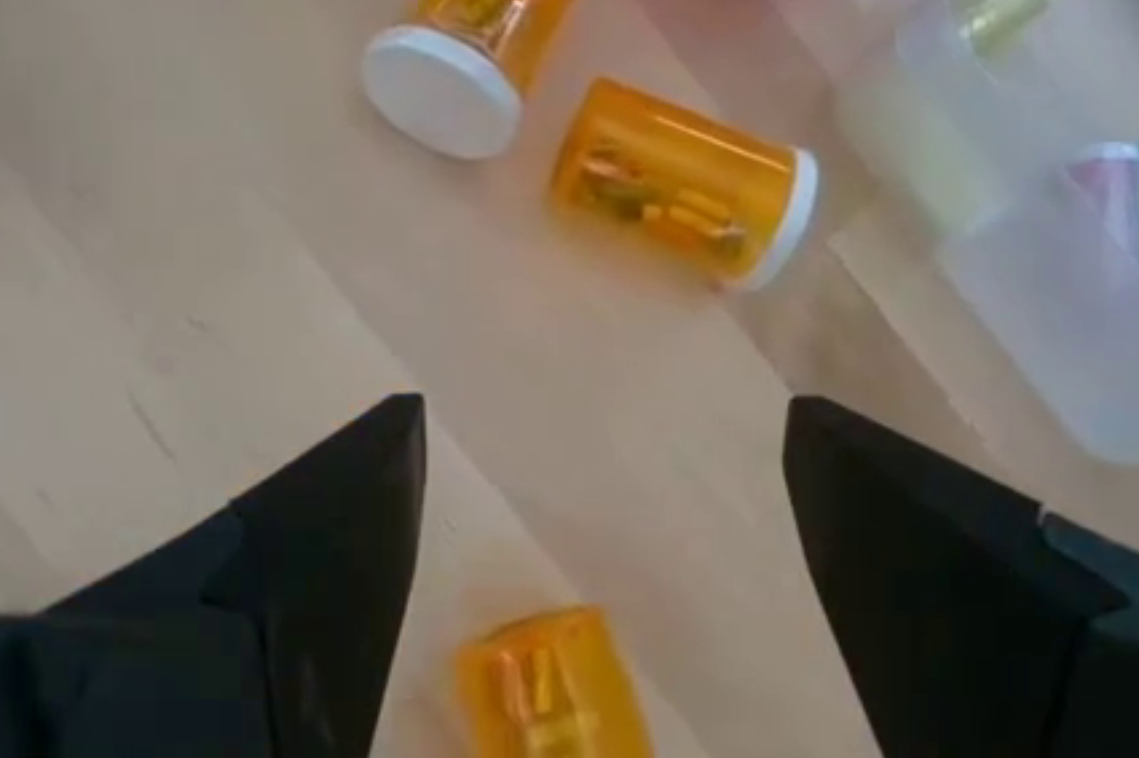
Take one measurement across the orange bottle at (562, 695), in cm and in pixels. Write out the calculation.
Real size ≈ 4.3 cm
Opposite edges: (467, 719), (631, 678)
Size in pixels = √((631 − 467)² + (719 − 678)²) = 169 px
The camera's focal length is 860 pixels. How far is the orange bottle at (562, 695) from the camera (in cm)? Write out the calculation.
Distance from the camera = focal length × real size ÷ size in pixels = 860 × 4.3 ÷ 169 = 21.9 cm
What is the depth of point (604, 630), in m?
0.23
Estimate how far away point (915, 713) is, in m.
0.08
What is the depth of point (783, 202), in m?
0.24
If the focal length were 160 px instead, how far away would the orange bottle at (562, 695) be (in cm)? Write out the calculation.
Distance from the camera = focal length × real size ÷ size in pixels = 160 × 4.3 ÷ 169 = 4.1 cm
